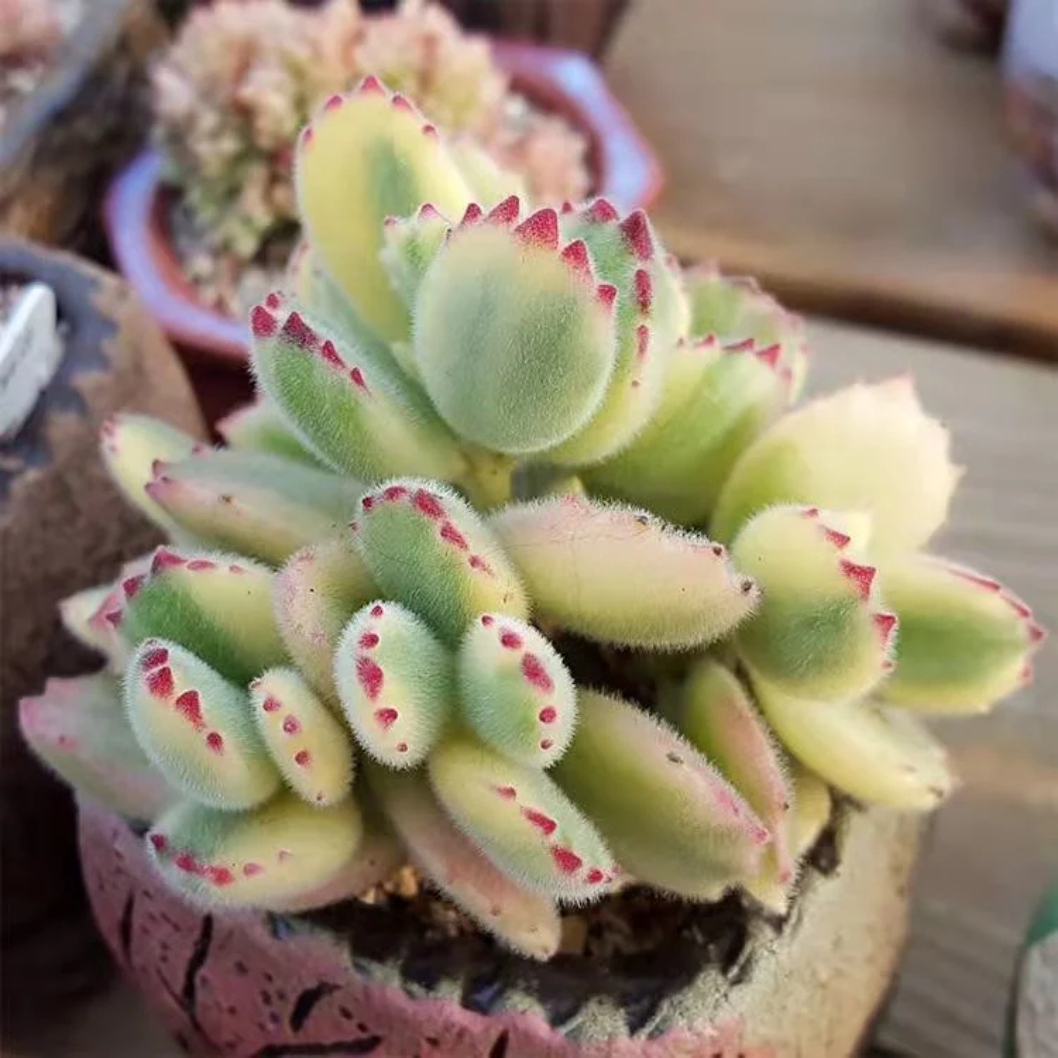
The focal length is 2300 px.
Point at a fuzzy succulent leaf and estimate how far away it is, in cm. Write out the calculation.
Location: (367, 191)
Edge pixels: (367, 323), (373, 78)
Size in pixels = √((373 − 367)² + (323 − 78)²) = 245 px
Physical size ≈ 2.3 cm
Depth = focal length × physical size ÷ size in pixels = 2300 × 2.3 ÷ 245 = 21.6 cm
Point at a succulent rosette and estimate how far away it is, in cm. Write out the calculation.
Location: (517, 573)
Edge pixels: (72, 601), (1031, 615)
Size in pixels = √((1031 − 72)² + (615 − 601)²) = 959 px
Physical size ≈ 8.4 cm
Depth = focal length × physical size ÷ size in pixels = 2300 × 8.4 ÷ 959 = 20.1 cm
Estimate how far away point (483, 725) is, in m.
0.192
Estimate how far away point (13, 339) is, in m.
0.249
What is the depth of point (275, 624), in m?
0.201
